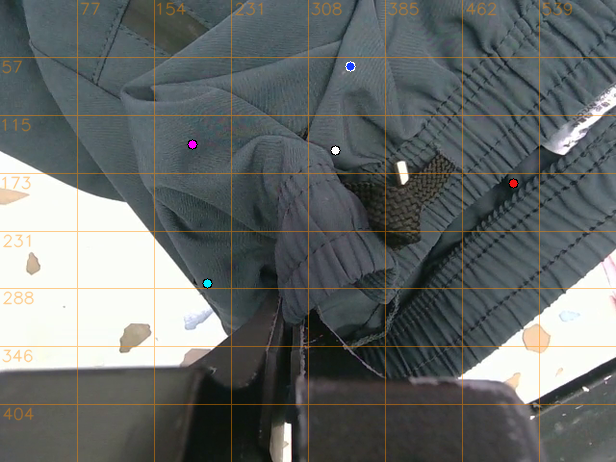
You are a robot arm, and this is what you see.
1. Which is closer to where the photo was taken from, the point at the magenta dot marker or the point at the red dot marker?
point at the magenta dot marker
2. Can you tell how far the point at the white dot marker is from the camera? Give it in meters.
0.140
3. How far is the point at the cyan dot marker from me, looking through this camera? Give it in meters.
0.145
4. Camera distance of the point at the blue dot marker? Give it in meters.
0.131
